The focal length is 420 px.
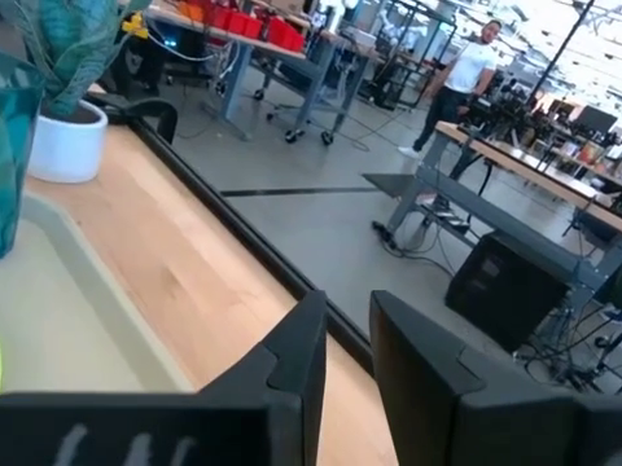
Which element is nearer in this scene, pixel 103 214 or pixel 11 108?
pixel 11 108

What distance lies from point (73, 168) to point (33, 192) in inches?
2.01

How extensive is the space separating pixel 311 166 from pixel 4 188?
307.0 cm

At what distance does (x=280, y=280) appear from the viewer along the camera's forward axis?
0.465 m

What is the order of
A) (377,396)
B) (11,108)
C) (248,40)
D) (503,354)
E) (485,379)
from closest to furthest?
(485,379)
(11,108)
(377,396)
(503,354)
(248,40)

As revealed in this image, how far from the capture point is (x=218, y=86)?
3.722 m

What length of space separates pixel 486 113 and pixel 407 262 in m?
1.011

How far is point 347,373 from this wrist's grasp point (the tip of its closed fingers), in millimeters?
298

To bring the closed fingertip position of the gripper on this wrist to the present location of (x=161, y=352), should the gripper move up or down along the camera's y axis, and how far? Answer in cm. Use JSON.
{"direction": "down", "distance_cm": 6.9}

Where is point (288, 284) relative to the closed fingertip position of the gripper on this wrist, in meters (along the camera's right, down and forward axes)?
(-0.034, 0.037, 0.348)

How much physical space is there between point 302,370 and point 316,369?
0.034 ft

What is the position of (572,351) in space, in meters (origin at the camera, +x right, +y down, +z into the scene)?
(1.406, 0.639, 2.240)

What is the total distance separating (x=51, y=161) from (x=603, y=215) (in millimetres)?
2231

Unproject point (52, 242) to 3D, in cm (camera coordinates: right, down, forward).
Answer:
(-23.8, 0.9, 37.8)

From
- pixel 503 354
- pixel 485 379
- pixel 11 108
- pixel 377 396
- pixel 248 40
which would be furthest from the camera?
pixel 248 40

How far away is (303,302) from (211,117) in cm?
360.2

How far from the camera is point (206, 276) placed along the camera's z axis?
42.8 centimetres

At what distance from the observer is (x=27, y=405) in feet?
0.111

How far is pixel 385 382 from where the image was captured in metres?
0.090

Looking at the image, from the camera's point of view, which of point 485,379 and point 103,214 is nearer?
point 485,379

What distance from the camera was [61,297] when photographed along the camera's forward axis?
334 millimetres

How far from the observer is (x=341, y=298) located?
6.501 feet

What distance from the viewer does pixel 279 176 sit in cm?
292.6

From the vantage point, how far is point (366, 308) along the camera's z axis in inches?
78.02

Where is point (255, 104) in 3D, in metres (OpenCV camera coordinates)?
(-0.560, -1.308, 4.227)

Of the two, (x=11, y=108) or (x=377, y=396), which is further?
(x=377, y=396)

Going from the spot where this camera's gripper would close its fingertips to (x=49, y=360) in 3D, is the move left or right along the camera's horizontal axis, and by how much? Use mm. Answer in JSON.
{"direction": "left", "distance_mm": 191}
